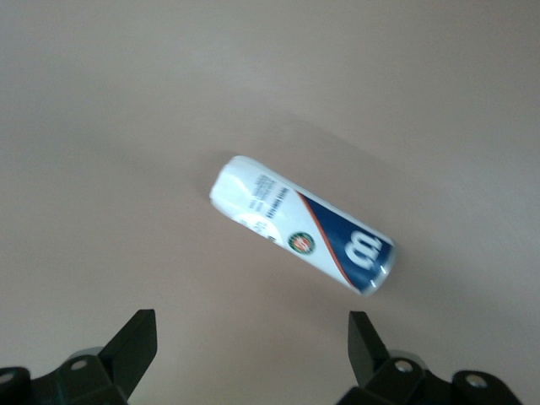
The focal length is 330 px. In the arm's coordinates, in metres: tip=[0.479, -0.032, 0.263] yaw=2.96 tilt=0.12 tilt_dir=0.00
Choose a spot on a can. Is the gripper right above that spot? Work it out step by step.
Can: at (250, 193)
Where the gripper would land: (285, 242)
Offset right in the image ≈ -0.038 m
Offset up in the image ≈ 0.055 m
Image right, in the arm's axes = (cos(yaw), sin(yaw)) = (cos(2.96), sin(2.96)) = (-0.984, 0.181)
Image up, in the arm's axes = (-sin(yaw), cos(yaw)) = (-0.181, -0.984)
Move = offset right · image right + offset up · image up = -0.038 · (-0.984, 0.181) + 0.055 · (-0.181, -0.984) = (0.027, -0.061) m
New position = tip + move = (0.479, -0.032) + (0.027, -0.061) = (0.506, -0.093) m
Distance to move = √(0.027² + (-0.061)²) = 0.067 m
Lined up (within 0.02 m)? 0.067 ≥ 0.02, so no
